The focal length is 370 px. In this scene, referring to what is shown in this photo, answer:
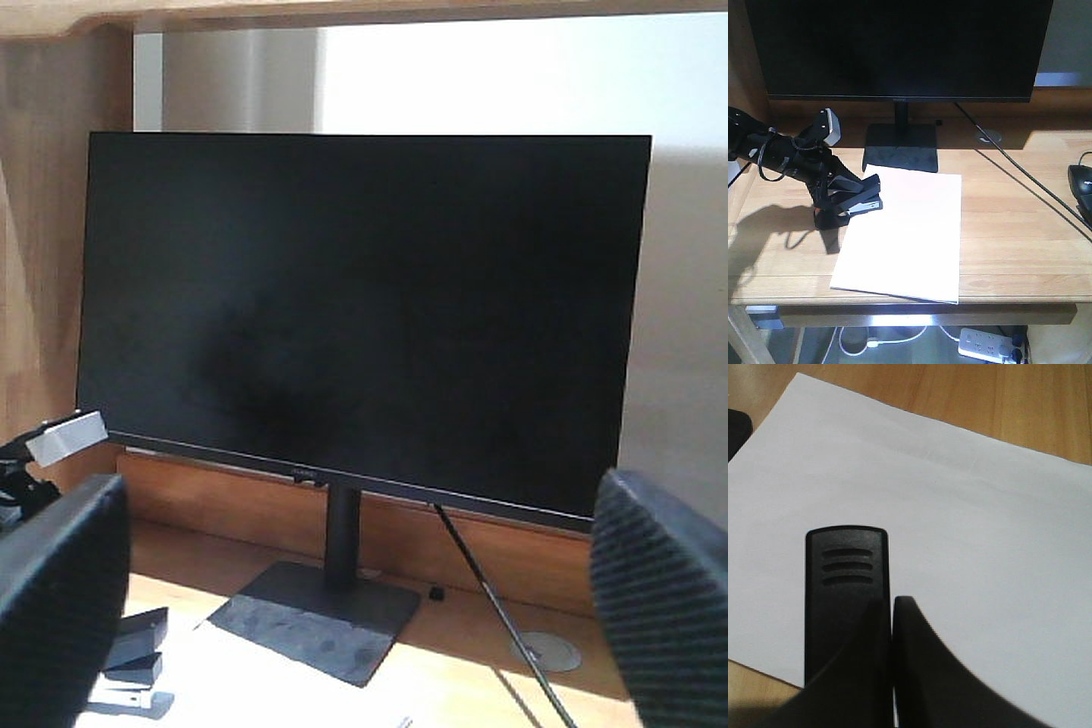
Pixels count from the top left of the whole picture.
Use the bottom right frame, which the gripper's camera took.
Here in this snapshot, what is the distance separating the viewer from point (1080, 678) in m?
0.214

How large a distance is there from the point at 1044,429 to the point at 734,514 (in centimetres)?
24.0

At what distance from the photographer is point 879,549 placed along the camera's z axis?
14.3 cm

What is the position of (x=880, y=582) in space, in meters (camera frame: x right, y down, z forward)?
(-0.011, 0.014, 0.141)

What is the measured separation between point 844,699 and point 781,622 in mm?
164

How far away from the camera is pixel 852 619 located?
0.446 ft

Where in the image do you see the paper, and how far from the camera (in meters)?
(983, 539), 0.251 meters

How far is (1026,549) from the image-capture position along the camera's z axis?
24.9cm

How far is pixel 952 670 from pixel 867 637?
0.022 metres

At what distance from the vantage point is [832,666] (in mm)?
79

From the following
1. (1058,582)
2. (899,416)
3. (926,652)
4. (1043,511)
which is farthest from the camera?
(899,416)

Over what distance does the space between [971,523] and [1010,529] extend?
0.085ft

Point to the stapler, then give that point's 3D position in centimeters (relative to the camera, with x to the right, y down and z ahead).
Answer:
(845, 584), at (-2.4, 1.5, 13.9)

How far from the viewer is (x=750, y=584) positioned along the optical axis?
0.228 m

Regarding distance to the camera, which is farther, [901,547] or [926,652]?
[901,547]

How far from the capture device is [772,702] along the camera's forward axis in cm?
19.5

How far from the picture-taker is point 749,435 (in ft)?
0.910

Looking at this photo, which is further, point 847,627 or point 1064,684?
point 1064,684

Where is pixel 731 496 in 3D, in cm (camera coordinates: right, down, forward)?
(-12.2, -3.4, 25.2)
